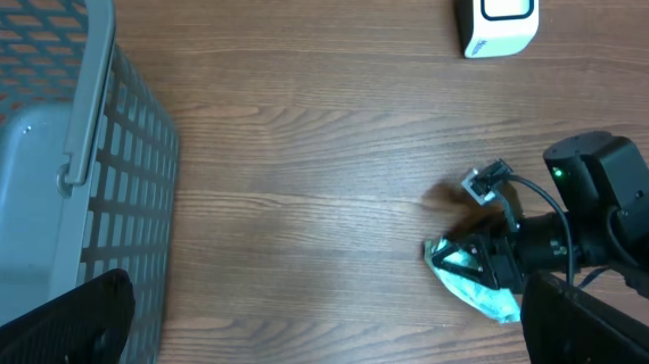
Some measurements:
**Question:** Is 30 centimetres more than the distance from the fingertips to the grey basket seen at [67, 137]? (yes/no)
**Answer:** Yes

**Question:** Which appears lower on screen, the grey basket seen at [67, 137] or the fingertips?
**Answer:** The fingertips

